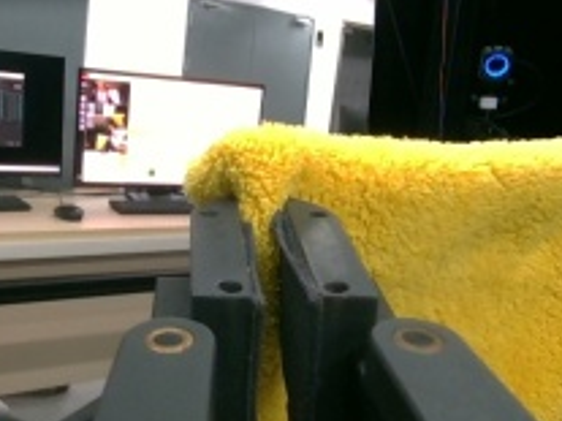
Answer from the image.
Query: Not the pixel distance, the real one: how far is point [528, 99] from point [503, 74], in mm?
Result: 85 millimeters
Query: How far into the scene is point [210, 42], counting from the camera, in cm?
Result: 523 centimeters
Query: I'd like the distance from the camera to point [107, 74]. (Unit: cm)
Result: 171 centimeters
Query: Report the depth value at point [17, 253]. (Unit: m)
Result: 1.26 meters
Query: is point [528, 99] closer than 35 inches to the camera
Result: No
